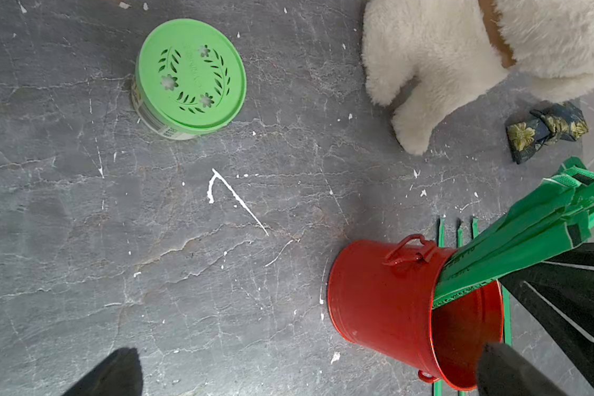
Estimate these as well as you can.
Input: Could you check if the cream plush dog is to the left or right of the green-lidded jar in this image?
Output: Right
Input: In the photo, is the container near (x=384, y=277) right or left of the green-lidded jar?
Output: Right
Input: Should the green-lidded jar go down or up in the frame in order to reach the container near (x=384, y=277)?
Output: Down
